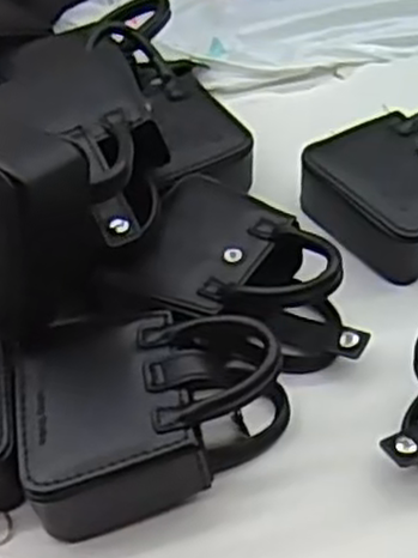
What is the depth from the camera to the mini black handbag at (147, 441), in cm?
32.7
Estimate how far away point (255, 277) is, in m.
0.352
